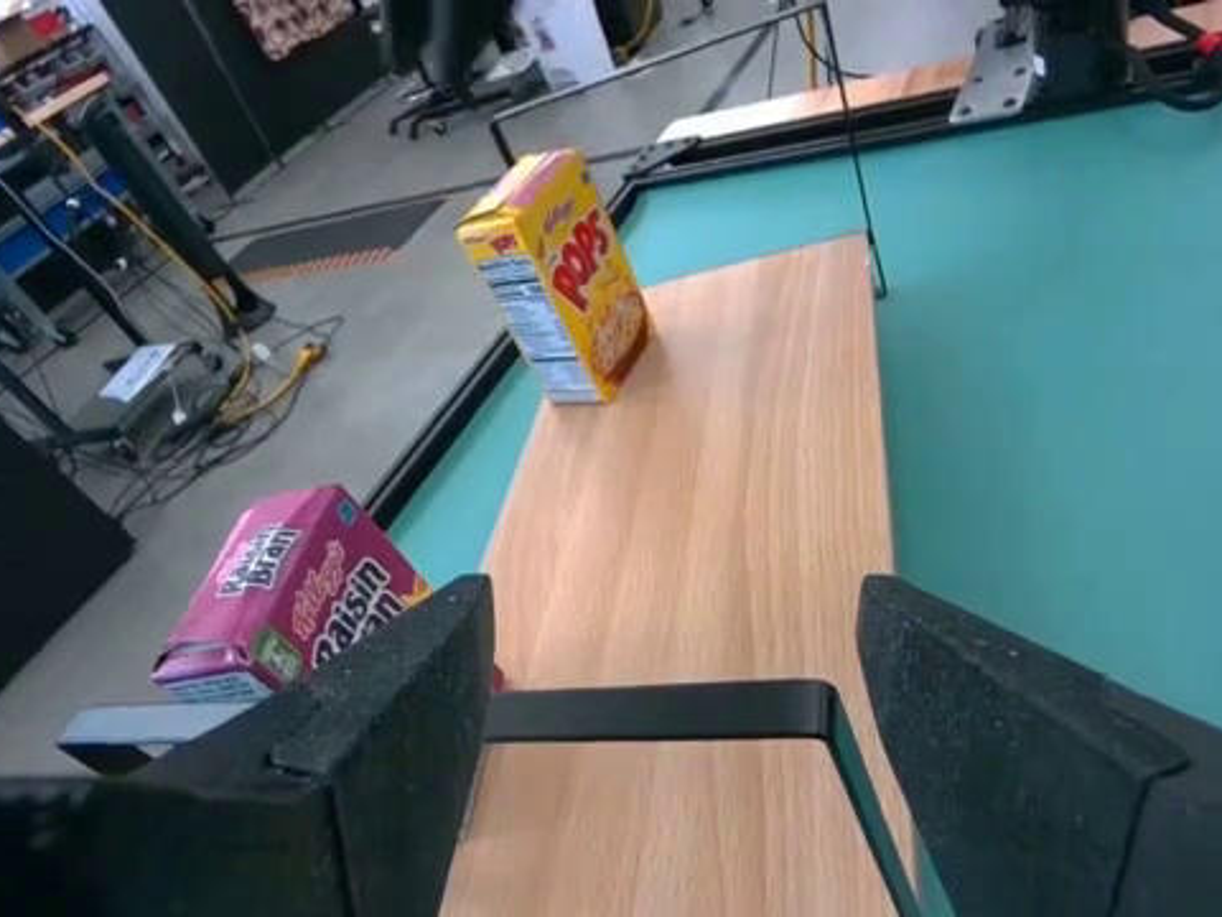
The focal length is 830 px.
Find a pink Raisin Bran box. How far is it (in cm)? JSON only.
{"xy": [291, 599], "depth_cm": 24.9}
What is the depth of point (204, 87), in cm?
496.2
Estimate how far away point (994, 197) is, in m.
0.541
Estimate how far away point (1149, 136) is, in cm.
52.2
